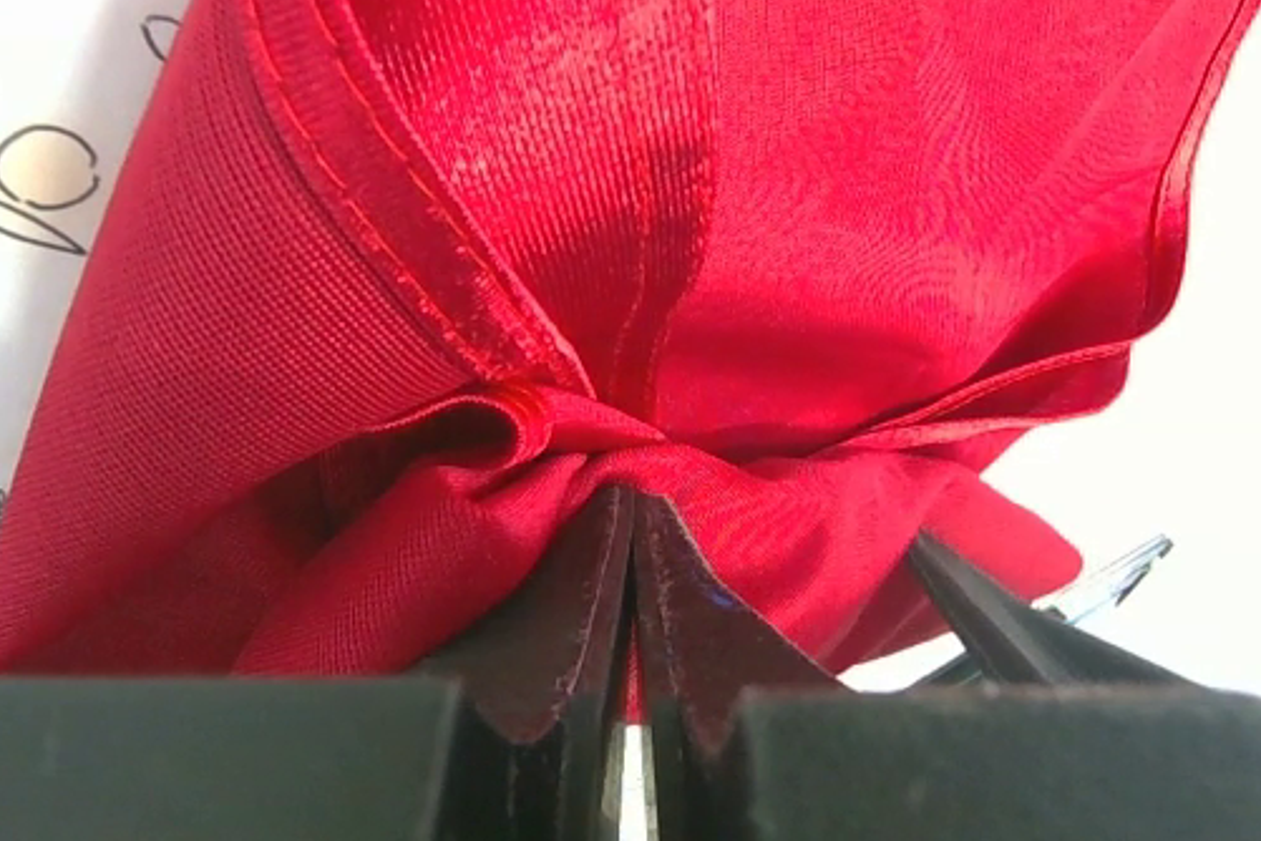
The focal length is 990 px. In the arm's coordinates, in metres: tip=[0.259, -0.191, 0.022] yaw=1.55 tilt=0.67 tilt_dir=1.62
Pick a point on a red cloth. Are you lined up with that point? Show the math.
Red cloth: at (711, 142)
Going straight down, the gripper lands at: (590, 471)
Offset right in the picture: about 0.017 m
Offset up in the picture: about 0.056 m
Picture right, in the arm's axes = (cos(yaw), sin(yaw)) = (cos(1.55), sin(1.55)) = (0.021, 1.000)
Picture up, in the arm's axes = (-sin(yaw), cos(yaw)) = (-1.000, 0.021)
Move = offset right * picture right + offset up * picture up = 0.017 * (0.021, 1.000) + 0.056 * (-1.000, 0.021) = (-0.056, 0.018) m
Goal = tip + move = (0.259, -0.191) + (-0.056, 0.018) = (0.203, -0.173) m
Distance to move = sqrt((-0.056)^2 + 0.018^2) = 0.059 m
Lined up (within 0.02 m)? 0.059 >= 0.02, so no
